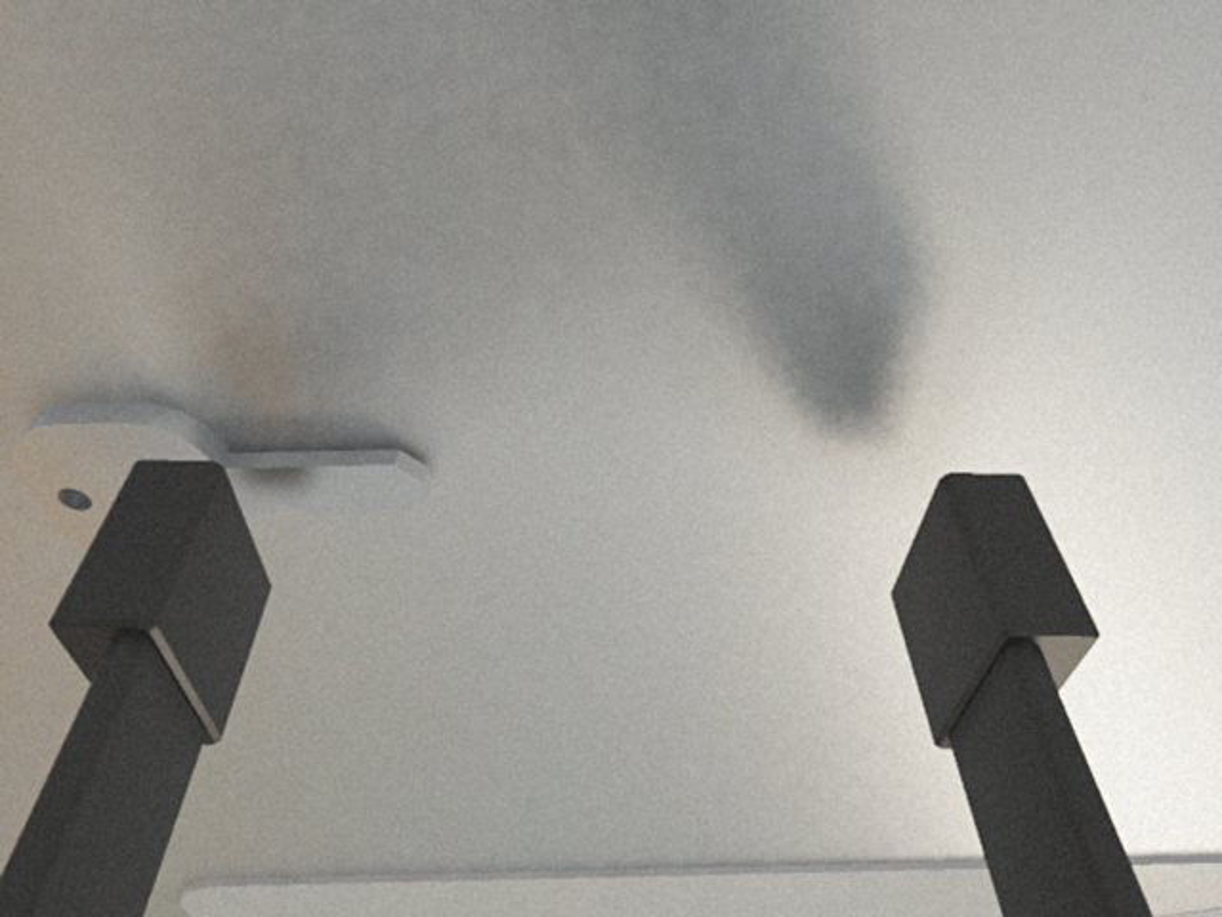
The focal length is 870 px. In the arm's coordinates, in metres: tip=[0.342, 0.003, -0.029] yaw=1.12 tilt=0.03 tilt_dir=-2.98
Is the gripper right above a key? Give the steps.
Key: pixel (109, 436)
Spot straight below the gripper: (587, 465)
Gap right in the picture ≈ -0.055 m
Gap up in the picture ≈ 0.006 m
Picture right, in the arm's axes = (cos(yaw), sin(yaw)) = (cos(1.12), sin(1.12)) = (0.436, 0.900)
Picture up, in the arm's axes = (-sin(yaw), cos(yaw)) = (-0.900, 0.436)
Move = gap right × picture right + gap up × picture up = -0.055 × (0.436, 0.900) + 0.006 × (-0.900, 0.436) = (-0.029, -0.047) m
Target = tip + move = (0.342, 0.003) + (-0.029, -0.047) = (0.313, -0.044) m
Distance to move = √((-0.029)² + (-0.047)²) = 0.055 m
Lined up (within 0.02 m)? 0.055 ≥ 0.02, so no
